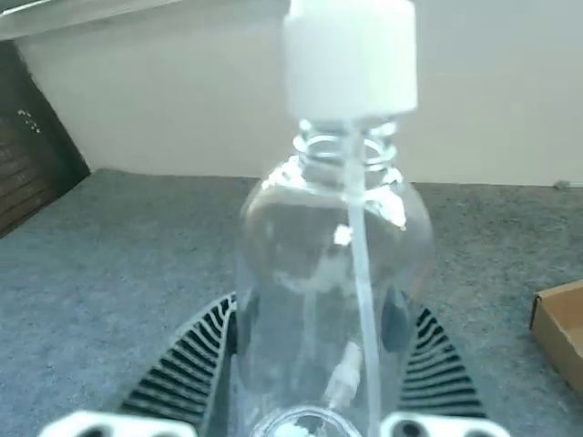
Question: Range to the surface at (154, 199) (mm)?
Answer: Roughly 604 millimetres from the viewpoint.

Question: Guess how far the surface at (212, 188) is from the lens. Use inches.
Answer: Roughly 23.2 inches from the viewpoint.

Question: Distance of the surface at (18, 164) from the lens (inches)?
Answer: Depth: 25.8 inches.

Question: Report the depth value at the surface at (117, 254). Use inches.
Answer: About 20.1 inches.

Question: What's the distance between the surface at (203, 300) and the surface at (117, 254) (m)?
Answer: That's roughly 0.172 metres.

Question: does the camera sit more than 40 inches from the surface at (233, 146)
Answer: No

